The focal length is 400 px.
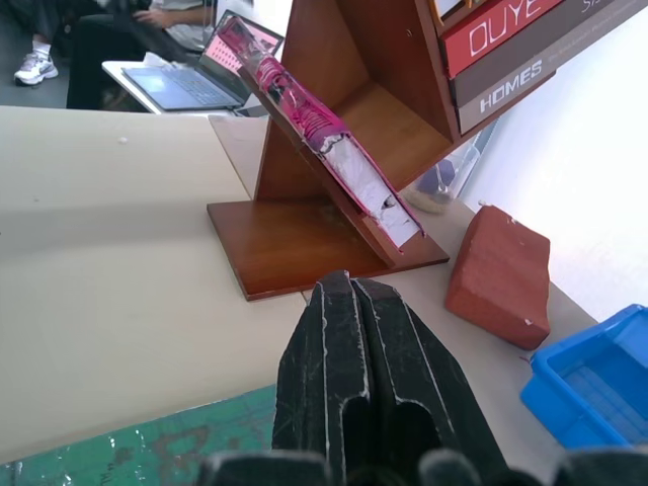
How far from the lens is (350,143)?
0.27m

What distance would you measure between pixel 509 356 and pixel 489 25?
35.2 centimetres

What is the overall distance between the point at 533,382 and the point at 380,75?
368 millimetres

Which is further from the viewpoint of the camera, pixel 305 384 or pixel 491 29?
pixel 491 29

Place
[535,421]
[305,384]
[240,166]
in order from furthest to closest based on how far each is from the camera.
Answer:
[240,166] > [535,421] > [305,384]

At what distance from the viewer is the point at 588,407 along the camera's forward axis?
358 mm

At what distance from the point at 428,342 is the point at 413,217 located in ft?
0.95

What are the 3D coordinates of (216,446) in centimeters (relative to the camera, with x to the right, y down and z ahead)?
(-7.2, 14.1, 27.7)

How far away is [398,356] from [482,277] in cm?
47.3

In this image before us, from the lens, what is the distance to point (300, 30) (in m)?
0.41

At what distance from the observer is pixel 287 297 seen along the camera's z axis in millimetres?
428

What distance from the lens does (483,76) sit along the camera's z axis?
0.34 meters

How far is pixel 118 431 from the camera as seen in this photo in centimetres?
26.7

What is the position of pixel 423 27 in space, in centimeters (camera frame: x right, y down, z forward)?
(7.6, -15.8, 28.8)

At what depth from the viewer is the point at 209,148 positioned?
2.011 feet

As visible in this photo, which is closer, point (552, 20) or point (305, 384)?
point (305, 384)

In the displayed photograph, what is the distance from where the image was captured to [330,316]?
0.07 m

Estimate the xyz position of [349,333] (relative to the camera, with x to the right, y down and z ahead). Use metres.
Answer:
(0.005, 0.015, 0.068)

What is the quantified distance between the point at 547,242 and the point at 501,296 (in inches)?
8.79

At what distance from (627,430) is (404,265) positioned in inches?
11.66

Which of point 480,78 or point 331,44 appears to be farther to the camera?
point 331,44

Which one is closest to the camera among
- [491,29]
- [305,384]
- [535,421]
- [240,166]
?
[305,384]

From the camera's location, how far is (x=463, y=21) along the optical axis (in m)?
0.29
